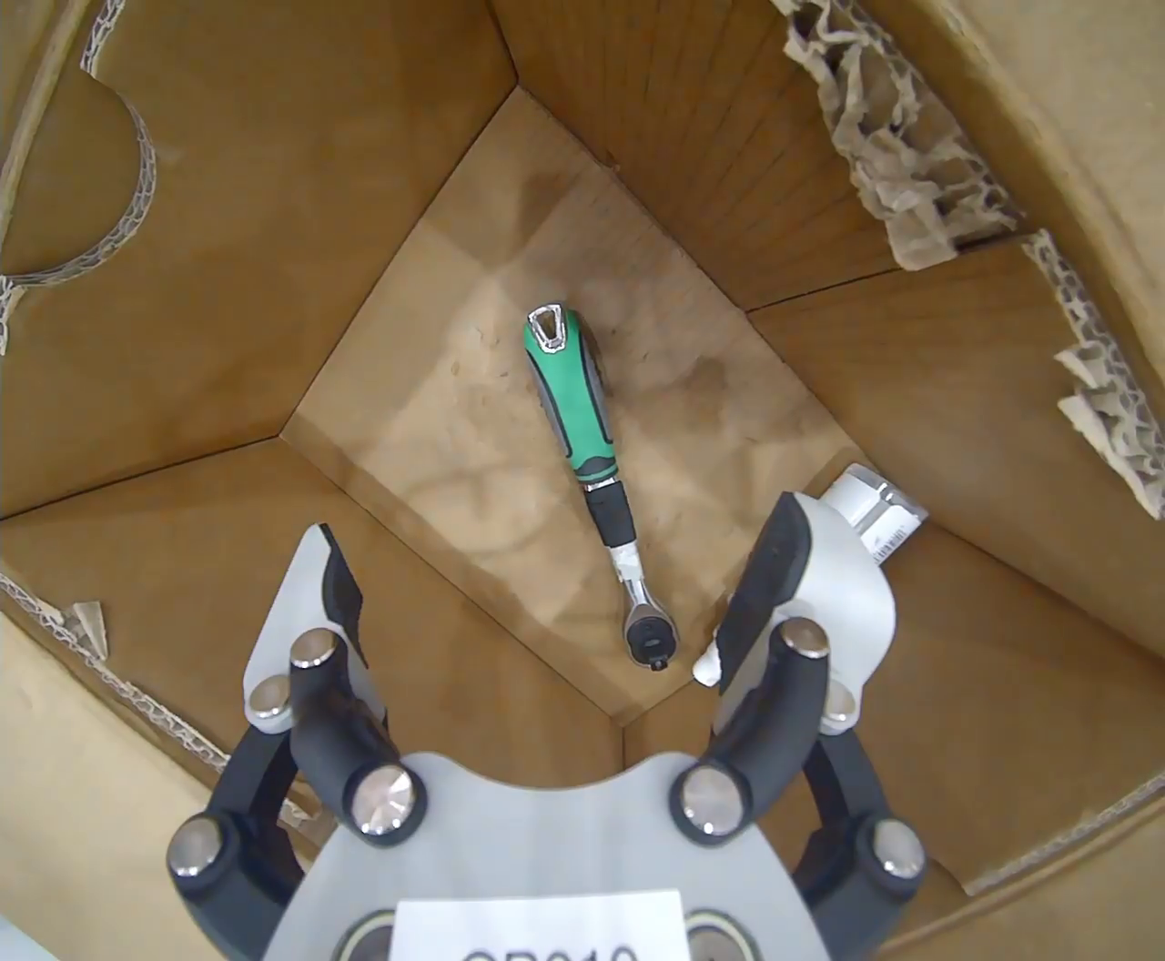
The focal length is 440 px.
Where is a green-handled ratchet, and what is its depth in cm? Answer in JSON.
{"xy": [564, 369], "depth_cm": 20.8}
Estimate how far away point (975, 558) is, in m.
0.19
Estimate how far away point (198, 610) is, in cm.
15.8
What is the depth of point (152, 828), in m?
0.12
